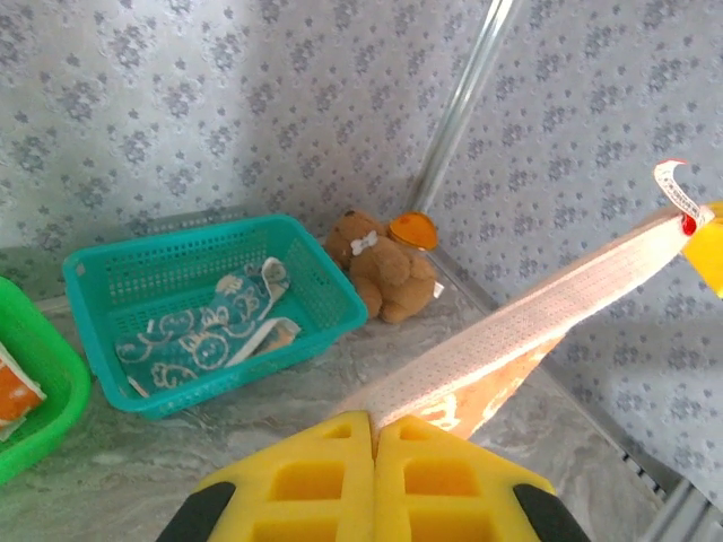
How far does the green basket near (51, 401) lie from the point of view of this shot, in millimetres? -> 523
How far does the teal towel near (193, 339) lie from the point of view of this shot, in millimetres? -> 601
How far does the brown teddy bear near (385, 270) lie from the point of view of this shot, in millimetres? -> 742
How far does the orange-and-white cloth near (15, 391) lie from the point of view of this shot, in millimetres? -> 506
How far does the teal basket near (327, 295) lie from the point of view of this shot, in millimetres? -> 716
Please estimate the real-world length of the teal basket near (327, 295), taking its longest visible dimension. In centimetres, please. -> 35.7
